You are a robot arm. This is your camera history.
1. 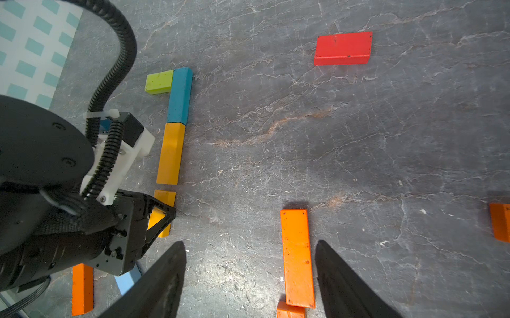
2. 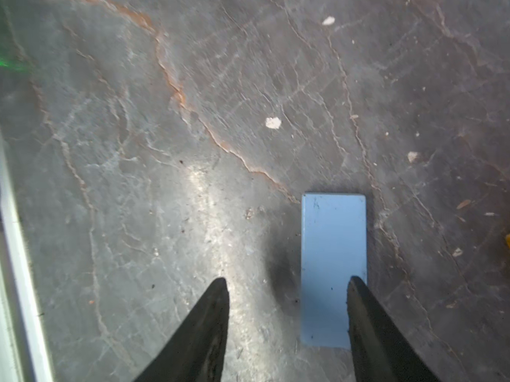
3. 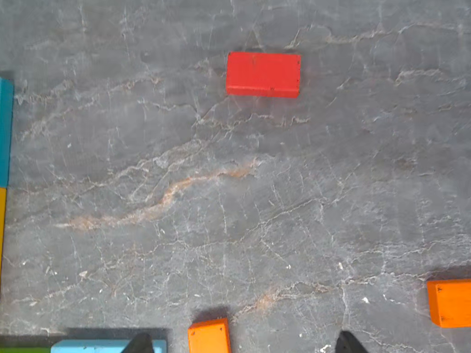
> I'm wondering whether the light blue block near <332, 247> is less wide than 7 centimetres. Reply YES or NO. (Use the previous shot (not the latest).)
YES.
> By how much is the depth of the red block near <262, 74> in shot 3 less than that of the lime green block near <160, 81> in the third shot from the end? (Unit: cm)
5.9 centimetres.
